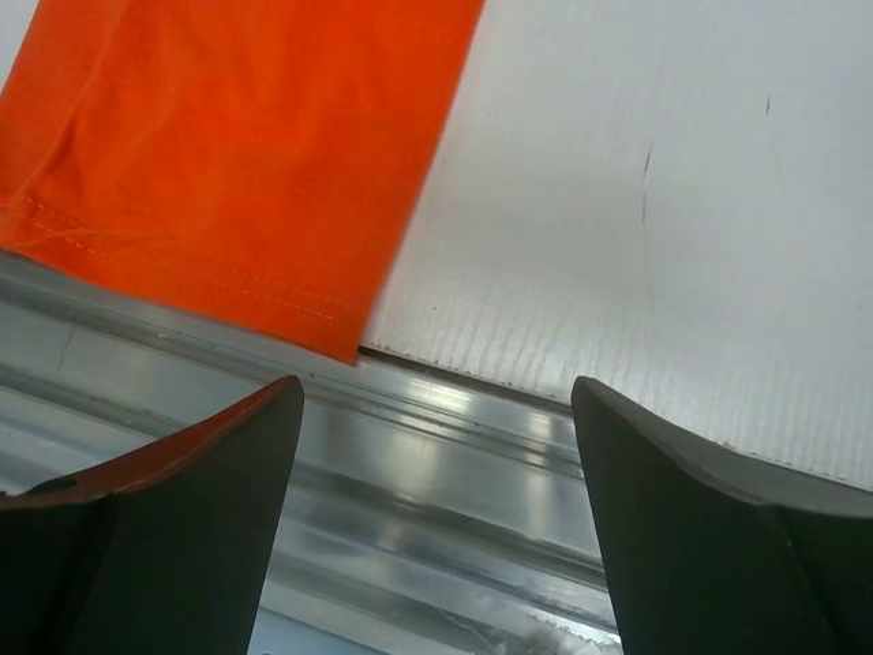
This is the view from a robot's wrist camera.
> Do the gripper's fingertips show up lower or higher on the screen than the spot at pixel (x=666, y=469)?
The gripper's fingertips are higher in the photo.
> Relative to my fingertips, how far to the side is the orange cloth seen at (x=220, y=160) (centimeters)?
That's 7.9 cm left.
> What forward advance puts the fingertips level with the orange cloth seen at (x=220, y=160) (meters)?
Still 0.092 m.
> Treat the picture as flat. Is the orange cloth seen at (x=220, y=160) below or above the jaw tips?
The orange cloth seen at (x=220, y=160) appears above the jaw tips in the picture.
